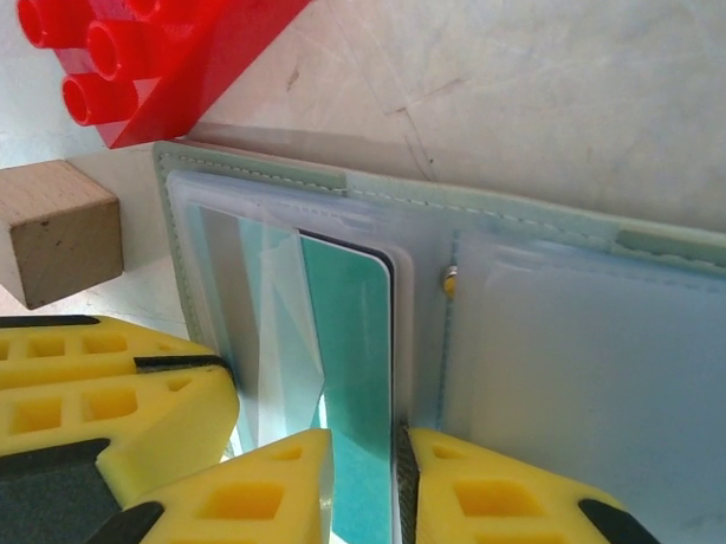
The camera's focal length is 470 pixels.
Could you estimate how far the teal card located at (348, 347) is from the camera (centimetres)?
9.7
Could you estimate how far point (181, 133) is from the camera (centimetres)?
10.8
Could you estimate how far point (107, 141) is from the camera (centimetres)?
9.6
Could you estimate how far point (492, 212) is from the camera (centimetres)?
7.5
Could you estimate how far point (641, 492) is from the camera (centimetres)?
7.8
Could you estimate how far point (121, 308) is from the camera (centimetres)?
16.7
